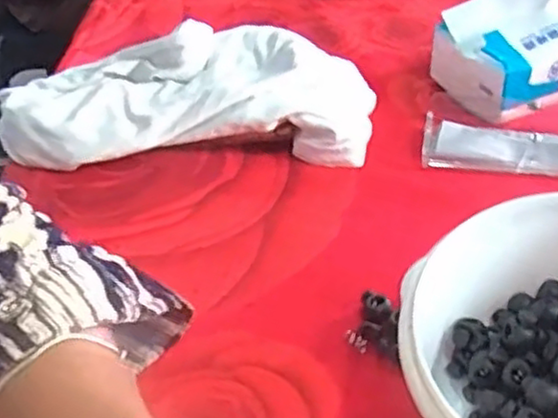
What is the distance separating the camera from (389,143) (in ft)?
1.596

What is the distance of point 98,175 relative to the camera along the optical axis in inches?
19.08

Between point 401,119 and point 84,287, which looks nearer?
point 84,287

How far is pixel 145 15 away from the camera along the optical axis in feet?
2.198

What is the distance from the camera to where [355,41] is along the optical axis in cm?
61.2

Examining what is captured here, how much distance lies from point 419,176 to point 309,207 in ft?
0.254

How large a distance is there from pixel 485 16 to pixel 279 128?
0.178 m

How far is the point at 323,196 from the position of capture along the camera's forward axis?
1.473ft

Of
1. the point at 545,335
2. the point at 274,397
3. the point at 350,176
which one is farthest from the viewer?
the point at 350,176

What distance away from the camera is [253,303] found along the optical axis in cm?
38.3

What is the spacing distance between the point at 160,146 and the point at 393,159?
15.5 cm

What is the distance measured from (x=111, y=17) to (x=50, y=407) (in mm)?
475

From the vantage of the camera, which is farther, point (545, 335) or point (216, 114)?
point (216, 114)

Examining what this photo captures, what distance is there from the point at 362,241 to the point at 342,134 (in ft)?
0.267

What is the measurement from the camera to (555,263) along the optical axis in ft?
1.072

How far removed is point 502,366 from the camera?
11.58 inches

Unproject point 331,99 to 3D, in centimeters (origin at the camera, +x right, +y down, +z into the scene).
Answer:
(3.7, -7.5, 46.4)

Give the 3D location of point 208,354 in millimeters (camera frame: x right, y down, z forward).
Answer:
(-32, 73, 362)

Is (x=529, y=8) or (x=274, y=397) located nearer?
(x=274, y=397)

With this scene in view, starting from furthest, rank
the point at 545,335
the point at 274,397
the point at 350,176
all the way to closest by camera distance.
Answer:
1. the point at 350,176
2. the point at 274,397
3. the point at 545,335

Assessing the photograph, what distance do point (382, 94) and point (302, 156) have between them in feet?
0.314

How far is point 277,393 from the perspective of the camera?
33.7 cm

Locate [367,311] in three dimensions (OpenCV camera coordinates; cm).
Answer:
(4.7, 5.4, 35.8)
